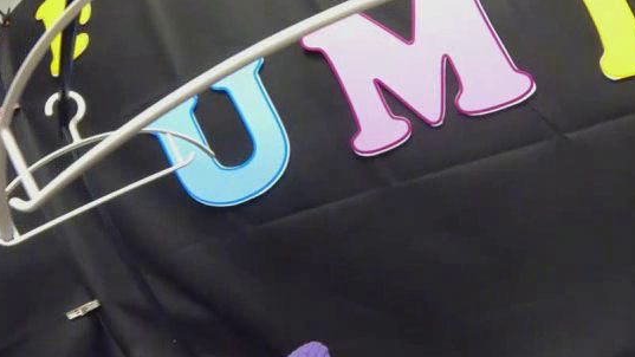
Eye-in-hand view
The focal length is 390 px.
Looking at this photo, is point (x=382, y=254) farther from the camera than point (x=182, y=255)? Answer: no
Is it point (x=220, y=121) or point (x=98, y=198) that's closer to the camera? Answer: It's point (x=220, y=121).
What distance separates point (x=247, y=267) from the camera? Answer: Around 0.774 metres.
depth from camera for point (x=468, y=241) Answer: It's roughly 0.629 metres from the lens.
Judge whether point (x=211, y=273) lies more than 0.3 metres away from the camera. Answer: yes
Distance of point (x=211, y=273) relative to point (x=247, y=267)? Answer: About 0.102 metres.
